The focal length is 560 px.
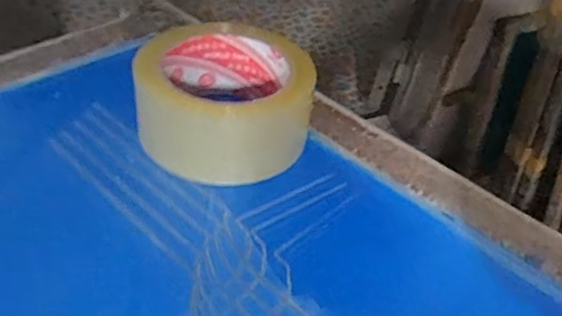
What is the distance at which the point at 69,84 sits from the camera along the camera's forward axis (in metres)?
0.377

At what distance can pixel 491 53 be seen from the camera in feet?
3.555

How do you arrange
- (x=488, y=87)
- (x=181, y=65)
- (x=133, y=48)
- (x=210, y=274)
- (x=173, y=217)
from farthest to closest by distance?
1. (x=488, y=87)
2. (x=133, y=48)
3. (x=181, y=65)
4. (x=173, y=217)
5. (x=210, y=274)

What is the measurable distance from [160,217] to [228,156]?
0.049m

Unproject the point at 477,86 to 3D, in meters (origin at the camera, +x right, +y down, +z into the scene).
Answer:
(0.398, -0.145, 1.128)

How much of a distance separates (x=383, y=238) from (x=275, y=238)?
0.060 meters

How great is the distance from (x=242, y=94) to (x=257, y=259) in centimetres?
14.1

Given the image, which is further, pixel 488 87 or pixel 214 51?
pixel 488 87

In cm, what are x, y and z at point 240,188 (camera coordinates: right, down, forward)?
(-2.3, 1.8, 31.5)

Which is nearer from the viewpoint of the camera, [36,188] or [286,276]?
[286,276]

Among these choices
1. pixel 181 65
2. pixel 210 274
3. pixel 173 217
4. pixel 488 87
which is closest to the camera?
pixel 210 274

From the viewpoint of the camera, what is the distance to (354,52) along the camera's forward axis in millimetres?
1429

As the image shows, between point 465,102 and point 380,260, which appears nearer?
point 380,260

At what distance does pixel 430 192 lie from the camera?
33.1 centimetres

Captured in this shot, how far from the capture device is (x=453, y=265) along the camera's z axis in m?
0.295

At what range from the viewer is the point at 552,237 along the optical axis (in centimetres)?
30.9

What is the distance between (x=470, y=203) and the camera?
1.071 ft

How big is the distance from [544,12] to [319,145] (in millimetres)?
874

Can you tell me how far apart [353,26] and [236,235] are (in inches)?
52.39

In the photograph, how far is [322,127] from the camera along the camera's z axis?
1.201ft

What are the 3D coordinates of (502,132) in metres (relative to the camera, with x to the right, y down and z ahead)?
(0.471, -0.054, 1.180)

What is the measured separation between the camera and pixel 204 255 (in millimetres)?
279

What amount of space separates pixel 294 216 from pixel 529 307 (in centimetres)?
12.7
